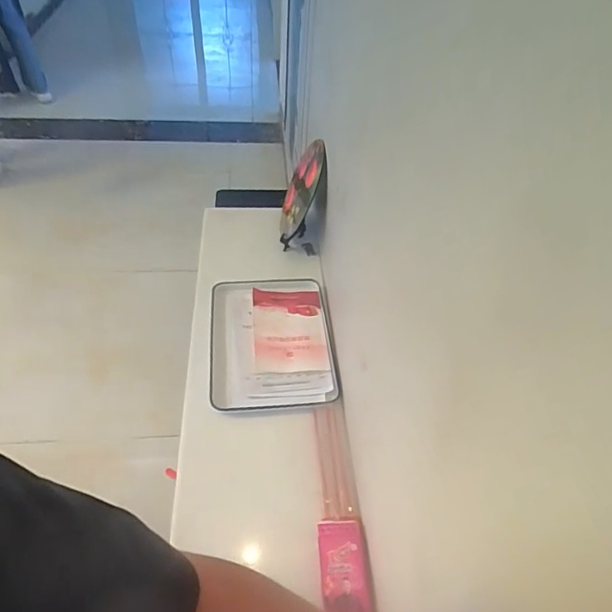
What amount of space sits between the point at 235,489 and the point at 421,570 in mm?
365

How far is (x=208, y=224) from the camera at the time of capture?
150.1 cm

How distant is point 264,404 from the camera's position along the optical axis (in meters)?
1.030

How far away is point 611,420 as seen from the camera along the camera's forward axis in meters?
0.707

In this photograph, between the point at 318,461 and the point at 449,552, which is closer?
the point at 449,552

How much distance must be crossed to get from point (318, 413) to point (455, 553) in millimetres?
377

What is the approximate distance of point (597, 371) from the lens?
28.58 inches

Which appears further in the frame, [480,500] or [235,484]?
[235,484]

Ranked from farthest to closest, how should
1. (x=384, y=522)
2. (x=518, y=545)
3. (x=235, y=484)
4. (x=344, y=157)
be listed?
(x=344, y=157)
(x=235, y=484)
(x=384, y=522)
(x=518, y=545)

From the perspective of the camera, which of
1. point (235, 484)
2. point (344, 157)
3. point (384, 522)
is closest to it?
point (384, 522)

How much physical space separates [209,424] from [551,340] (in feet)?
2.204

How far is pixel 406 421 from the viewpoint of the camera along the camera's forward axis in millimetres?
908

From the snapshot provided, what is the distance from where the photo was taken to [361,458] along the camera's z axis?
92.2cm

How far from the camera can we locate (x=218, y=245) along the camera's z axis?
1.470 meters

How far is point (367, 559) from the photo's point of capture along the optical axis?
0.811 m

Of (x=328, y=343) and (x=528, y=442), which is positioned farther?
(x=328, y=343)

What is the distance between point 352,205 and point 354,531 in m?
0.706

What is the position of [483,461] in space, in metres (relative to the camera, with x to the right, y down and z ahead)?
(0.294, 0.258, 0.780)

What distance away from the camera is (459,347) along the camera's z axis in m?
0.894

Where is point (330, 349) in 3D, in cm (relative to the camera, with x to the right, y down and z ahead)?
(5.9, 10.6, 114.0)

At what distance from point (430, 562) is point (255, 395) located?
1.551 feet

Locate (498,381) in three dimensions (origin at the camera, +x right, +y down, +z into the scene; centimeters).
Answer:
(33.3, 13.1, 81.0)

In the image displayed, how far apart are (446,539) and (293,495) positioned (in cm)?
28.9
